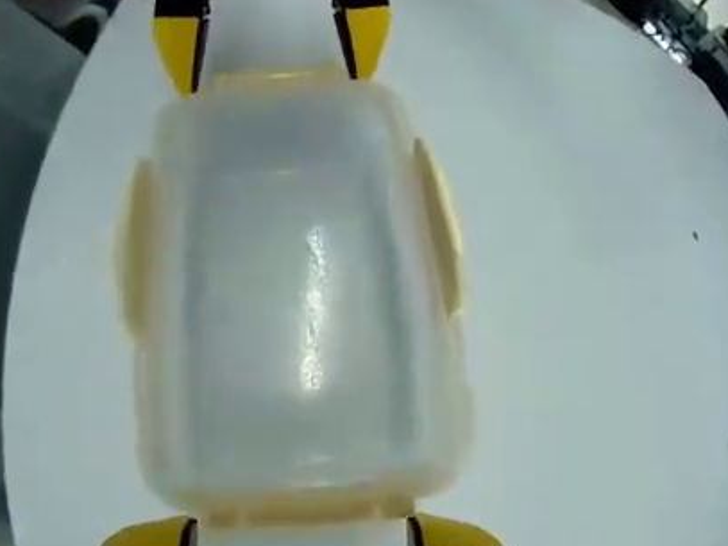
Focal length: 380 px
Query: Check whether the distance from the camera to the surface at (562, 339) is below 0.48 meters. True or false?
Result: true
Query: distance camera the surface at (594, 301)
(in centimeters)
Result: Maybe 22.4 centimeters.
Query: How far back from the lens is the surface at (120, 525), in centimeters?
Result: Its depth is about 13.6 centimeters.
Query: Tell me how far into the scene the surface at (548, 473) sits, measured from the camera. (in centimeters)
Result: Approximately 17.9 centimeters.
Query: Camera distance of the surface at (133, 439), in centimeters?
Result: Maybe 15.5 centimeters.
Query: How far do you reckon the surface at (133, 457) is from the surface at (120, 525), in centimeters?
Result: roughly 4.2 centimeters
